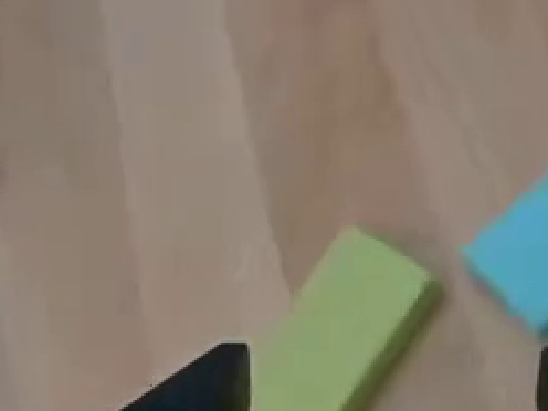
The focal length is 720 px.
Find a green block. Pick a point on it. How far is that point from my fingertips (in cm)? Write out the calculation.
Where the fingertips would meet: at (401, 386), depth ≈ 11.0 cm
Green block: at (341, 343), depth ≈ 18.7 cm
Ahead = object depth - fingertip depth = 18.7 - 11.0 = 7.7 cm
Right of the fingertips ≈ -0.8 cm
Down from the fingertips ≈ 0.2 cm
Straight-line distance = √(ahead² + right² + down²) = √(7.7² + (-0.8)² + 0.2²) = 7.7 cm
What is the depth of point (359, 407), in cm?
19.1
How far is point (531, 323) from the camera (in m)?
0.174
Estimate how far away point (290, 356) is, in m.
0.191
